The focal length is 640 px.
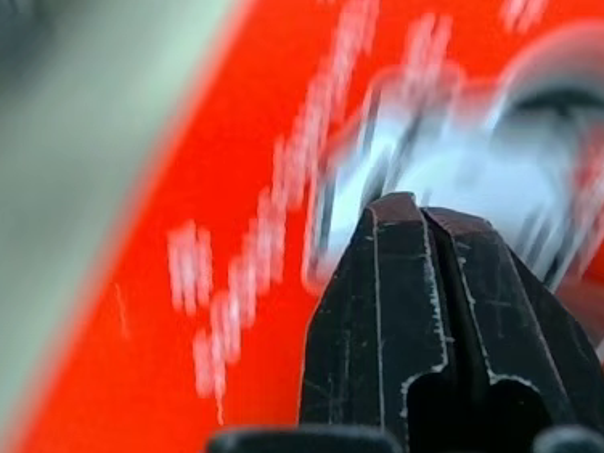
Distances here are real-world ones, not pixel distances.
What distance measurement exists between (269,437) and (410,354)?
0.019m

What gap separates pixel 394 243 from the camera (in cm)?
7.7

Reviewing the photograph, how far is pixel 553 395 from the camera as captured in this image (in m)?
0.059

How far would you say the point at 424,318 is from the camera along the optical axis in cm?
6.7

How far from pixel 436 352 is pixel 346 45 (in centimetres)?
10.5

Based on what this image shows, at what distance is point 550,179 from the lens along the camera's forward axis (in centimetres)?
11.2

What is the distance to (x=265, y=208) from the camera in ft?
0.475

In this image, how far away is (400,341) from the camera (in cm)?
6.5

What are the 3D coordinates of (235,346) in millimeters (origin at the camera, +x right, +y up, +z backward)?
(-13, -25, -136)

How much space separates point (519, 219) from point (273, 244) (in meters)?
0.054

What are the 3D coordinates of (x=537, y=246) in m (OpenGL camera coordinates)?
(0.042, -0.004, -0.109)

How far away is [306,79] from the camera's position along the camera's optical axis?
0.154 metres

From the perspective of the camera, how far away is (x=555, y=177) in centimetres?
11.2

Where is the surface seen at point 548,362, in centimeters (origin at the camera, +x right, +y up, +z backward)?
(2.5, -1.4, -6.3)

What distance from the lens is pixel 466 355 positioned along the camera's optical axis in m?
0.066
